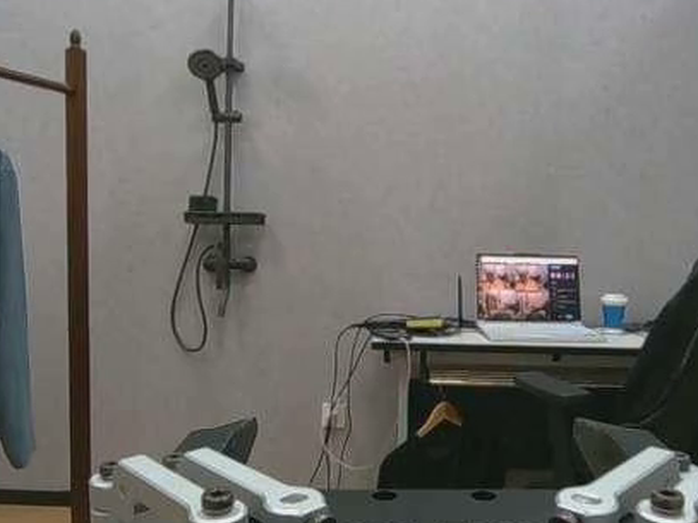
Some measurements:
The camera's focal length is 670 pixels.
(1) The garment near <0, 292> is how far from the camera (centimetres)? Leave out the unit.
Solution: 129.2
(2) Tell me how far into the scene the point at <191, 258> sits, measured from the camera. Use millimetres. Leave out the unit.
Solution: 2486
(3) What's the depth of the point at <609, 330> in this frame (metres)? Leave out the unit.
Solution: 2.120
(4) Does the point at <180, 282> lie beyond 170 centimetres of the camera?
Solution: yes
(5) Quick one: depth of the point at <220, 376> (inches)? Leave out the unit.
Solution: 97.8
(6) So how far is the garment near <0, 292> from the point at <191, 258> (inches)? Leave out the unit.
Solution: 47.2
